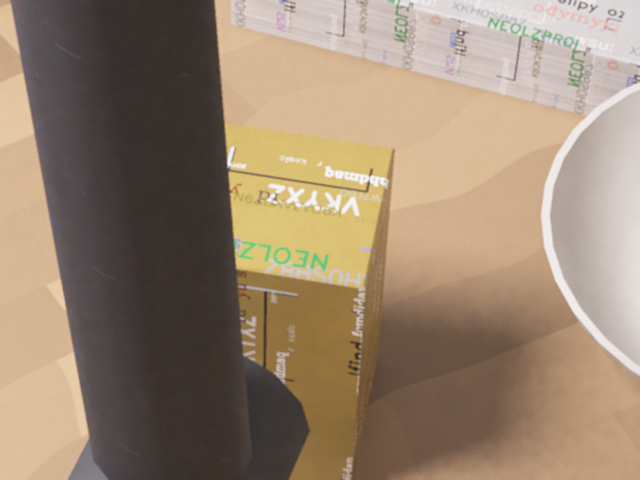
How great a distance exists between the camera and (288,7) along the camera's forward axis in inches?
35.29

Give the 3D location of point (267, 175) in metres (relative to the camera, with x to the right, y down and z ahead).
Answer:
(-0.017, -0.021, 0.702)

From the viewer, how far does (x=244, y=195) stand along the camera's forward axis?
0.696 meters

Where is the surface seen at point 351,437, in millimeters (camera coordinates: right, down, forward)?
(11, 69, 738)

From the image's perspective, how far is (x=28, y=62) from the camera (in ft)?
1.612

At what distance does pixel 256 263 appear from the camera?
67.8cm

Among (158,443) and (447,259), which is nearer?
(158,443)

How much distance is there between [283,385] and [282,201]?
76 mm

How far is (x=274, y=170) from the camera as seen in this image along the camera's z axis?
70.4 centimetres

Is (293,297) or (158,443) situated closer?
(158,443)

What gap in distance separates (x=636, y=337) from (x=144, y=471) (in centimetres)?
26.7

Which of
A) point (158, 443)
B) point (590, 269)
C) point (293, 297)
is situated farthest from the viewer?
point (590, 269)

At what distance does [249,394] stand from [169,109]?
0.539 ft

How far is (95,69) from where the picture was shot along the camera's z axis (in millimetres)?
477

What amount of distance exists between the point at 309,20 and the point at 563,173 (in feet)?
0.497

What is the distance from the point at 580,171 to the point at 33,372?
8.77 inches

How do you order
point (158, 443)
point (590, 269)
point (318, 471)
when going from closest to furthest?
point (158, 443) < point (318, 471) < point (590, 269)

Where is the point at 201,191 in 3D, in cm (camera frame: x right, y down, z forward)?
(-2.9, -1.2, 52.0)

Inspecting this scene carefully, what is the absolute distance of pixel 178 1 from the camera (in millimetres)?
471

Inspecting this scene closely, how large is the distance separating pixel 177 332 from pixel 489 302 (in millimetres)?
290

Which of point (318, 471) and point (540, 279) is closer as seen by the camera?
point (318, 471)

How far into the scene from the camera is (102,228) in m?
0.520

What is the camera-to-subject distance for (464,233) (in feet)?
2.773
